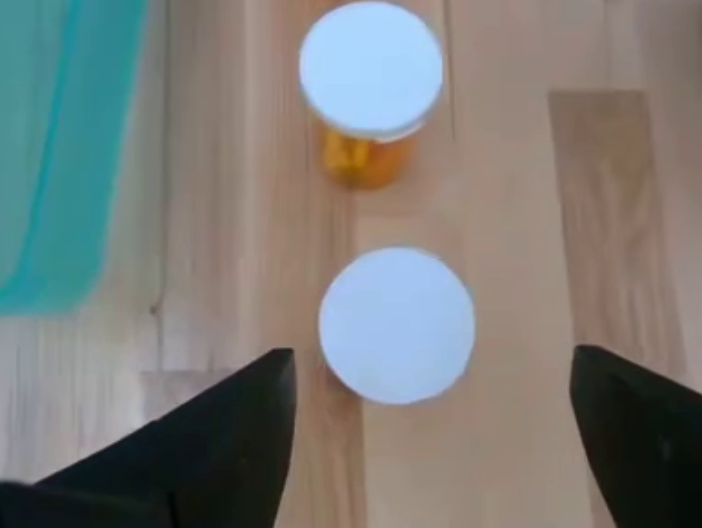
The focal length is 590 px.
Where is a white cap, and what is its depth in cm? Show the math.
Location: (397, 324)
Edge pixels: (397, 248), (397, 405)
Size in pixels = 405 - 248 = 157 px
Physical size ≈ 4.5 cm
Depth = focal length * physical size / size in pixels = 590 * 4.5 / 157 = 16.9 cm
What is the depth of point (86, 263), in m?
0.231
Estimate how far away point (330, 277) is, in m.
0.239
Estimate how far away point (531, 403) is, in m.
0.237
